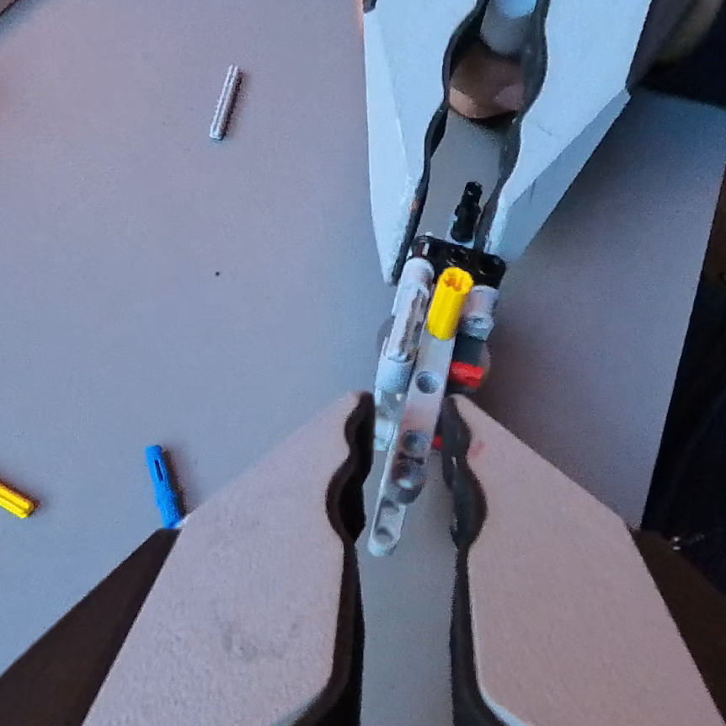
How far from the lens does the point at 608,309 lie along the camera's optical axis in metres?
0.247

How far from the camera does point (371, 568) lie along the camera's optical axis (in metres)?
0.184

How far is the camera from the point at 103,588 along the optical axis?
84mm

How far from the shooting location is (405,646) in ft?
0.564

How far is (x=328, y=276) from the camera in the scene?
9.55 inches

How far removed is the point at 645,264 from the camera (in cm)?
26.2

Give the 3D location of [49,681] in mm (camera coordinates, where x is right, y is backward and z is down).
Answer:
(-34, -71, 35)

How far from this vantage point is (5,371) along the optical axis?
0.687 feet

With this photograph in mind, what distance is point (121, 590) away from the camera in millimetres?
84

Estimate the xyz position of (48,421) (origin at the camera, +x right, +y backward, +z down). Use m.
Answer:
(-0.089, -0.201, 0.019)

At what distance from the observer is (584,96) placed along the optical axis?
17.5 centimetres

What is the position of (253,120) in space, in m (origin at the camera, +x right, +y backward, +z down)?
(-0.040, -0.283, -0.089)
